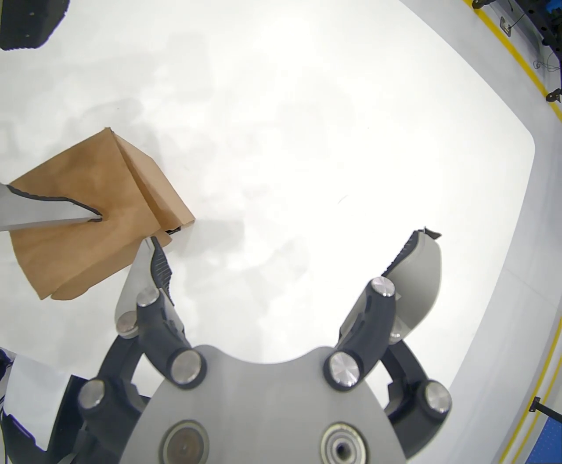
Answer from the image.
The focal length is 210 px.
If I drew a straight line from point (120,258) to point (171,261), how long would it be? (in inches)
As the crow flies, point (120,258) to point (171,261) is 4 in.
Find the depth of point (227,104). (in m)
The distance between the lens and point (227,104) is 0.22 m.
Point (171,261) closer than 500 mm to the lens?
Yes
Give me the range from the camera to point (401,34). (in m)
The distance from the camera to point (401,34) is 0.26 m.
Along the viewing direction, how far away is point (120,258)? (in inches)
Point (120,258) is at a depth of 5 in.
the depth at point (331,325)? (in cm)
Seen from the camera, point (331,325) lies at a depth of 27 cm.
